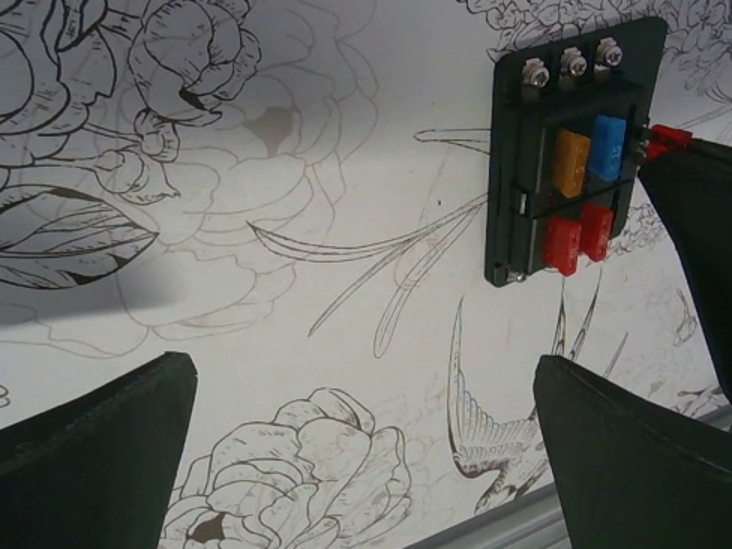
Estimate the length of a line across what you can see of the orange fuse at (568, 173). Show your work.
True size ~ 1.9 cm
Edges: (565, 195), (574, 134)
Apparent size = sqrt((574 - 565)**2 + (195 - 134)**2) = 62 px
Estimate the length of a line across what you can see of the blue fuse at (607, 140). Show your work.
True size ~ 1.9 cm
Edges: (602, 178), (611, 117)
Apparent size = sqrt((611 - 602)**2 + (178 - 117)**2) = 62 px
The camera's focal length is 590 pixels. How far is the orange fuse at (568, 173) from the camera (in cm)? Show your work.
Distance = focal length * true size / apparent size = 590 * 1.9 / 62 = 18.1 cm
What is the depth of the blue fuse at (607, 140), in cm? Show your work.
Distance = focal length * true size / apparent size = 590 * 1.9 / 62 = 18.1 cm
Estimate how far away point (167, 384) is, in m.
0.130
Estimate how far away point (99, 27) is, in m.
0.122
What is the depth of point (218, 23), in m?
0.133
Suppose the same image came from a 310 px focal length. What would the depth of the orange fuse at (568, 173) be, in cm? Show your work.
Distance = focal length * true size / apparent size = 310 * 1.9 / 62 = 9.5 cm
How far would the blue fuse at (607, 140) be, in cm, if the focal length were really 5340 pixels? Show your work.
Distance = focal length * true size / apparent size = 5340 * 1.9 / 62 = 163.6 cm
